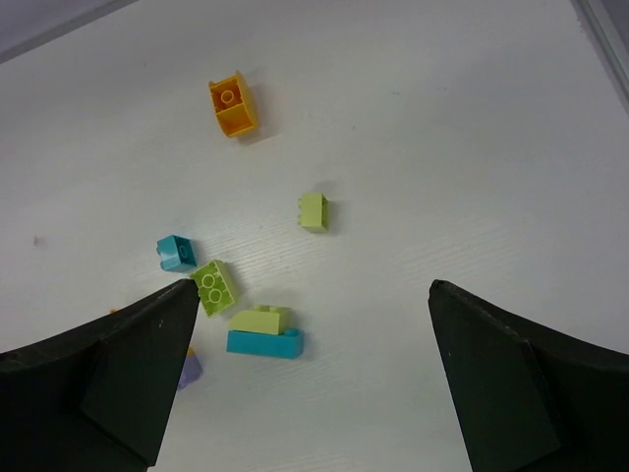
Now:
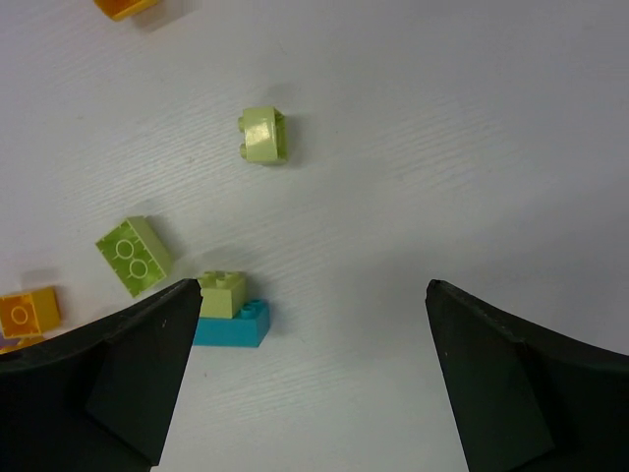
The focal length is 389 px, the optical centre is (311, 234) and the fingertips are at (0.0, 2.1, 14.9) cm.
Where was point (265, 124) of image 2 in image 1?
[316, 203]
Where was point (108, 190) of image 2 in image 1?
[202, 242]
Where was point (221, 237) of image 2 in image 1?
[275, 281]
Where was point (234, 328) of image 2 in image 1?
[279, 342]
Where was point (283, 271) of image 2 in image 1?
[316, 309]
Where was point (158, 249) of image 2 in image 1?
[231, 283]
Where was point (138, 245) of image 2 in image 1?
[218, 278]
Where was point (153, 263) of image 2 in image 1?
[227, 292]
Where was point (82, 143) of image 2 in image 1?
[190, 210]
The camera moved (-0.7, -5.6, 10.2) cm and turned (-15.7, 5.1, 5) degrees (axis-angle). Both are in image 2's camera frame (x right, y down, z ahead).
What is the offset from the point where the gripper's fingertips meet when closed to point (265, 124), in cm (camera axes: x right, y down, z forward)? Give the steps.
In image 1: (316, 203)
Lens distortion: small
Without the rotation = (316, 203) rotated by (15.7, -5.1, -5) degrees = (273, 91)
Disparity in y = 91 - 124 = -33 px
Pixels from centre = 91 - 234 = -143 px
Depth = (focal length * move down - pixels from centre * move ahead) / disparity = (389 * (-5.6) - (-143) * 10.2) / (-33) = (-2178.4 - (-1458.6)) / (-33) = -719.8 / (-33) = 21.8 cm
Right of the camera = (x - centre x) * depth / focal length = (265 - 311) * 21.8 / 389 = -2.6 cm
Down from the camera = (y - centre y) * depth / focal length = (124 - 234) * 21.8 / 389 = -6.2 cm
Offset = (right, down, depth) - fingertips = (-2.6, -6.2, 21.8) - (0.0, 2.1, 14.9) = (-2.6, -8.3, 6.9) cm
Between the fingers? no
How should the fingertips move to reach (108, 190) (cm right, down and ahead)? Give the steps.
In image 1: (202, 242)
Lens distortion: small
Without the rotation = (202, 242) rotated by (15.7, -5.1, -5) degrees = (156, 144)
Disparity in x = 156 - 108 = 48 px
Pixels from centre = 156 - 311 = -155 px
Depth = (focal length * move right - pixels from centre * move ahead) / disparity = (389 * (-0.7) - (-155) * 10.2) / 48 = (-272.3 - (-1581)) / 48 = 1308.7 / 48 = 27.3 cm
Right of the camera: about -14.4 cm
Down from the camera: about -3.1 cm
Offset = (right, down, depth) - fingertips = (-14.4, -3.1, 27.3) - (0.0, 2.1, 14.9) = (-14.4, -5.2, 12.4) cm
Between the fingers? no
